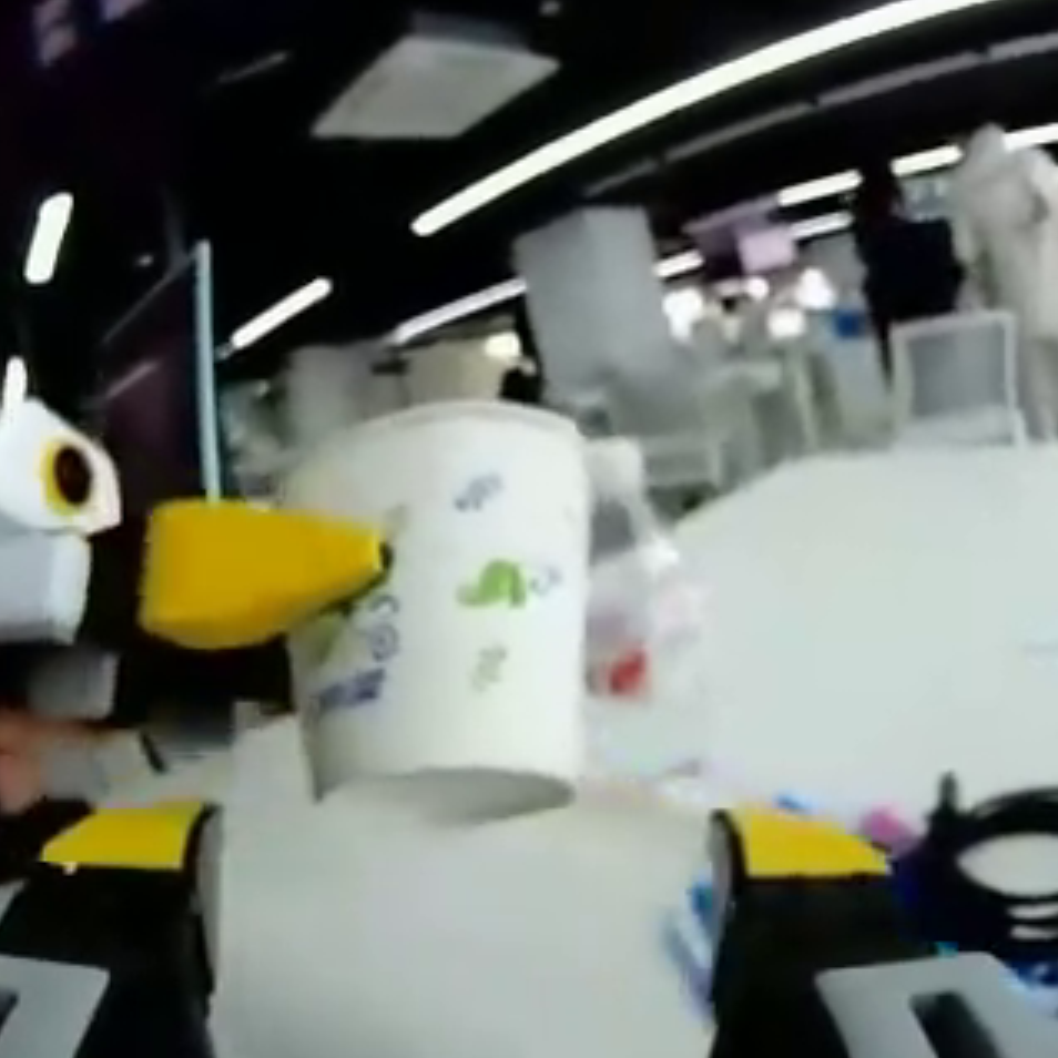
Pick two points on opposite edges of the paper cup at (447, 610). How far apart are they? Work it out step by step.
Physical size ≈ 4.6 cm
Edge pixels: (341, 610), (583, 610)
Size in pixels = 583 − 341 = 242 px
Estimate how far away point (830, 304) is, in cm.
441.1
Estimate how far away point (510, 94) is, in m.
3.121
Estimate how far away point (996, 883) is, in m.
0.178
